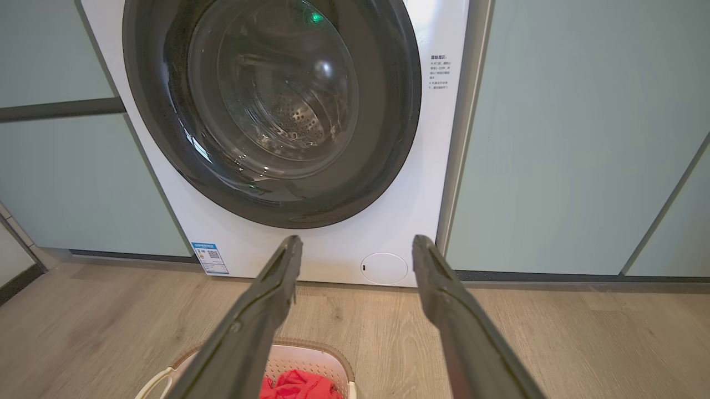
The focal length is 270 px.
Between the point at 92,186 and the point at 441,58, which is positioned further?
the point at 92,186

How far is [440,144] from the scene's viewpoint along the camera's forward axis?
1.585 feet

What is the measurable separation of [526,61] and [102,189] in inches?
35.90

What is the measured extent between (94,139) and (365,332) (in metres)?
0.717

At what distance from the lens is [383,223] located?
58.3 cm

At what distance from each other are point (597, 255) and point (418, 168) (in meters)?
0.478

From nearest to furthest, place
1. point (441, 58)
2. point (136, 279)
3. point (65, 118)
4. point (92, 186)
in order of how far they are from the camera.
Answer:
point (441, 58)
point (65, 118)
point (92, 186)
point (136, 279)

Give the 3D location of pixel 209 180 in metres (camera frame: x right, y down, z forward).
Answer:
(-0.286, -0.035, 0.546)

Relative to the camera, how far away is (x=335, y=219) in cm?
54.2

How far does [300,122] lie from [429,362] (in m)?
0.541

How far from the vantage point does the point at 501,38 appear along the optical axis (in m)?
0.403

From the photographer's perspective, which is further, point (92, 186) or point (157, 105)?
point (92, 186)

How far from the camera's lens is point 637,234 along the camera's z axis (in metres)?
0.567

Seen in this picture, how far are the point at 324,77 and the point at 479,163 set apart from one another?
0.320 meters

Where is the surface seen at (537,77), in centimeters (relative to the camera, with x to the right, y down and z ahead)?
(29.5, -19.3, 42.7)

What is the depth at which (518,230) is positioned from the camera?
0.580m

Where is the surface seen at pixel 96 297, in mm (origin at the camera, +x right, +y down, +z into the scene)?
(-718, 280, 741)

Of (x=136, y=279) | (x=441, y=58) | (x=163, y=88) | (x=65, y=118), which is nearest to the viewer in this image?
(x=441, y=58)

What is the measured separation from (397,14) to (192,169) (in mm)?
454

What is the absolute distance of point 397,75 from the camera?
1.316 feet

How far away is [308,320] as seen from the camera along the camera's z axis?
64.7 centimetres

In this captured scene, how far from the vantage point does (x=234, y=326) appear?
0.071m
